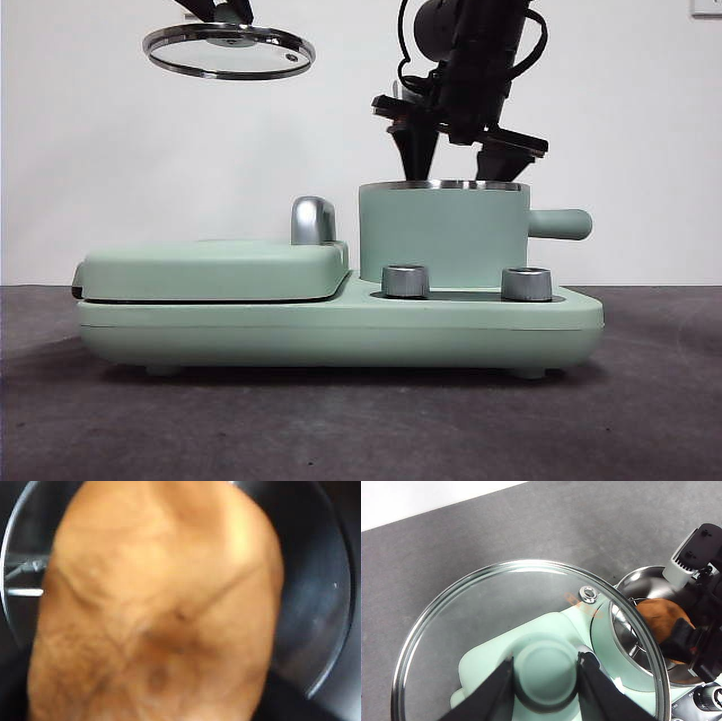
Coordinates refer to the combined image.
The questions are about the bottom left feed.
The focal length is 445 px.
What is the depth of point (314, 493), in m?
0.164
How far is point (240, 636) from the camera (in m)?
0.087
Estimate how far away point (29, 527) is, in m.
0.177
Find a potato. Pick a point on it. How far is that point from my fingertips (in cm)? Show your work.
Where the fingertips would meet: at (132, 655), depth ≈ 12.3 cm
Potato: at (156, 628), depth ≈ 8.6 cm
Forward = object depth - fingertip depth = 8.6 - 12.3 = -3.7 cm
Right of the fingertips ≈ 0.4 cm
Down from the fingertips ≈ -1.4 cm
Distance = √(forward² + right² + down²) = √((-3.7)² + 0.4² + (-1.4)²) = 4.0 cm
